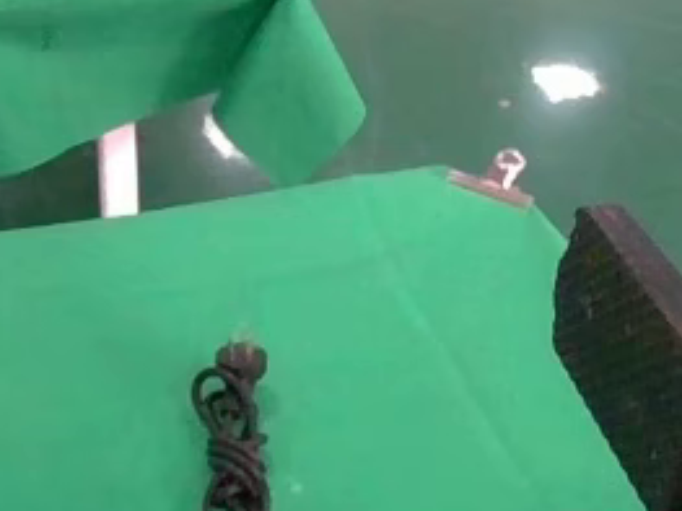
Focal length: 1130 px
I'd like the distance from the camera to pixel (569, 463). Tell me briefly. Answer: It's about 0.70 m away.
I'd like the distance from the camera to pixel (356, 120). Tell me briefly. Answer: It's about 1.26 m away.
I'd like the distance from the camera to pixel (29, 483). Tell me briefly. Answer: It's about 0.64 m away.
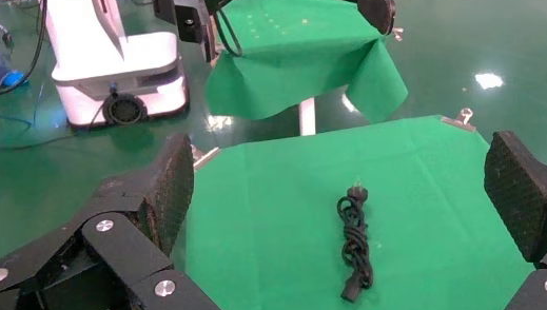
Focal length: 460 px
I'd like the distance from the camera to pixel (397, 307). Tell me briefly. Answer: It's about 0.58 m away.
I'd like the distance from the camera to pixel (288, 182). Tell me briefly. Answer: It's about 0.76 m away.
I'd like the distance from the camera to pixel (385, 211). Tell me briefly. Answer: It's about 0.70 m away.
